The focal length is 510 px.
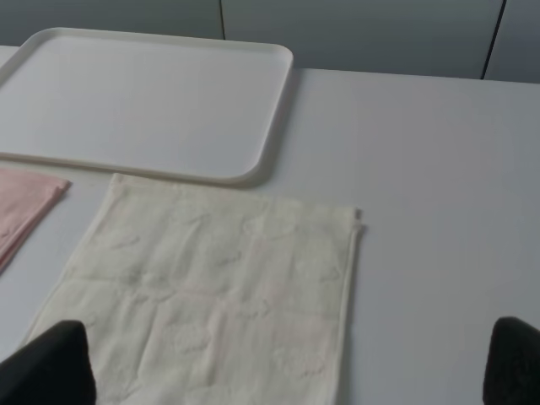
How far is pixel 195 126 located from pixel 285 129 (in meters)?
0.108

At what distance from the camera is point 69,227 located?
51.1 cm

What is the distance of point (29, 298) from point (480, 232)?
41.5 cm

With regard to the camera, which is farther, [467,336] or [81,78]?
[81,78]

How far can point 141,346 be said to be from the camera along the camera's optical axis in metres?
0.415

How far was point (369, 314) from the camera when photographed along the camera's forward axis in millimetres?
432

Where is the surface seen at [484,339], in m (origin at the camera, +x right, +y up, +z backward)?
(0.171, -0.109, -0.417)

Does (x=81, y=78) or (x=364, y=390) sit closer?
(x=364, y=390)

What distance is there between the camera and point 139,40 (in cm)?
73.2

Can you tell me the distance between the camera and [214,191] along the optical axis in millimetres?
534

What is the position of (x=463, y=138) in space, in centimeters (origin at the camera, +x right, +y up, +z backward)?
(21.4, 7.3, -57.8)

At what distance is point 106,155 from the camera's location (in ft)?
1.900

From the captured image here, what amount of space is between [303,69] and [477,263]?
34.6 centimetres

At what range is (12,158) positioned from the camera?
581 mm

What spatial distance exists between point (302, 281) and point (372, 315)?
0.218 ft

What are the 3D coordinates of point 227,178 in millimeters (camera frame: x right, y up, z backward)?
(-47, 27, -541)

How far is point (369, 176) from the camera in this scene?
0.542 meters

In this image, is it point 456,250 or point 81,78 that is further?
point 81,78

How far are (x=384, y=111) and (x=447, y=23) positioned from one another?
0.197 metres

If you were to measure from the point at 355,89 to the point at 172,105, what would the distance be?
229mm

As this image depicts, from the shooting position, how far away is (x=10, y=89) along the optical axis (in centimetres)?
66.7
